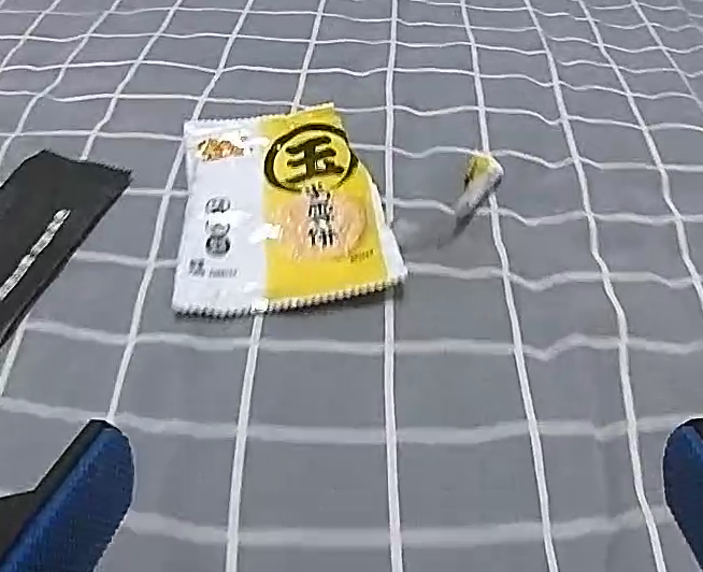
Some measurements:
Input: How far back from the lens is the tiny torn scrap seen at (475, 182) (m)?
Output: 0.301
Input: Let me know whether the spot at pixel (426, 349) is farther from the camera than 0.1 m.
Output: Yes
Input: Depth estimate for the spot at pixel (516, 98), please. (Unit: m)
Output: 0.354
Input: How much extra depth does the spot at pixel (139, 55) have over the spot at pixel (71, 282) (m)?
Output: 0.112
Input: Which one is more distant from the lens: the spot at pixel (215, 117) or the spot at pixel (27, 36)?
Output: spot at pixel (27, 36)
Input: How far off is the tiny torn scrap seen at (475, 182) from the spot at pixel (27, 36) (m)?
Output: 0.319
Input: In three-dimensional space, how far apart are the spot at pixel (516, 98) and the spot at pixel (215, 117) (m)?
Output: 0.166
